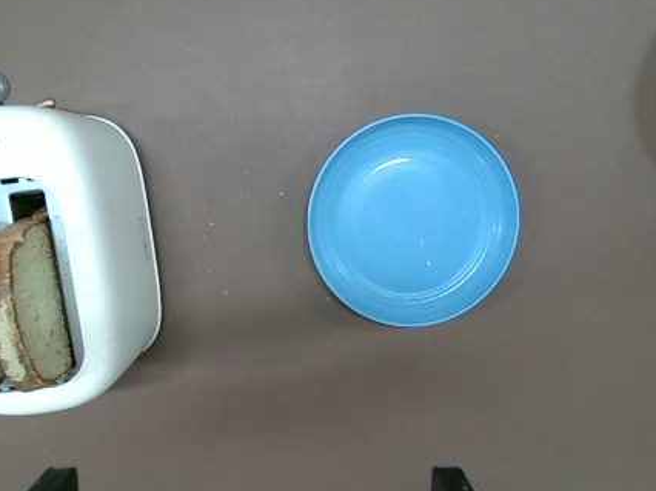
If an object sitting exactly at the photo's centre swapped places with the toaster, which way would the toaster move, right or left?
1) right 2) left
1
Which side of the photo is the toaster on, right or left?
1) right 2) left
2
